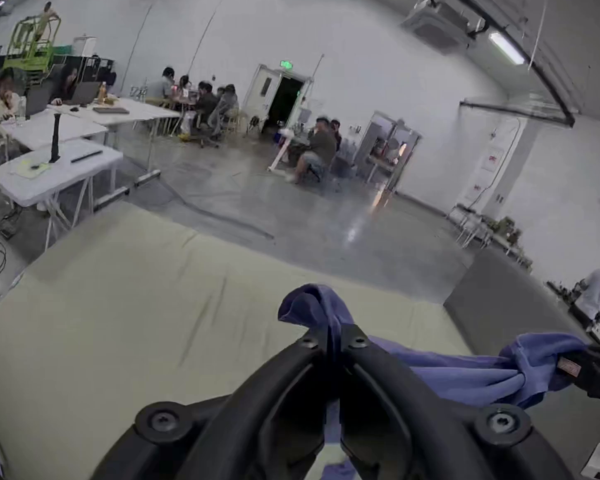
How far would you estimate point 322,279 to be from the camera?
1.138m

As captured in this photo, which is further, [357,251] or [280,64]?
[280,64]

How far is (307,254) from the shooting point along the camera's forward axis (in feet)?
7.319

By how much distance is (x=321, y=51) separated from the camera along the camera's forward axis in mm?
4978

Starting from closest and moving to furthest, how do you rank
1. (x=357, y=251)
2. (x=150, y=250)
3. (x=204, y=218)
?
(x=150, y=250) < (x=204, y=218) < (x=357, y=251)

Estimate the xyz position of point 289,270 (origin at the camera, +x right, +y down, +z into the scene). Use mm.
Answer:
(-50, 142, 1108)

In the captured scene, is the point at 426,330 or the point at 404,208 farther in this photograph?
the point at 404,208

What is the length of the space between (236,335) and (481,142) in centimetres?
869.8

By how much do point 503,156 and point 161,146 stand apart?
8862 mm

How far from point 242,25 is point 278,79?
2031mm

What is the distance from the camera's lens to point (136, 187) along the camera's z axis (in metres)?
2.019

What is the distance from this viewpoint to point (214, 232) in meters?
1.965

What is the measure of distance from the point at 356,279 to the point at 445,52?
3996 millimetres

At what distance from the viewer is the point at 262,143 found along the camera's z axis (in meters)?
5.974

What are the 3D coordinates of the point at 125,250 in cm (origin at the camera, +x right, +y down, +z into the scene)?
(-70.7, 5.3, 79.4)

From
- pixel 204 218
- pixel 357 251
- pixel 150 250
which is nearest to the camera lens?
pixel 150 250

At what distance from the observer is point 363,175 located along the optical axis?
6.807 m

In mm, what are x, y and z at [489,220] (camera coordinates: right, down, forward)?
(4403, -380, 4291)

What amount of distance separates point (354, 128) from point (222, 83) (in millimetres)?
4013

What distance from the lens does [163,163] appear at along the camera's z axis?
107.57 inches

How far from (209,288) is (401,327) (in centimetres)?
85.2

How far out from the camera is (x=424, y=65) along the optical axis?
4865 millimetres
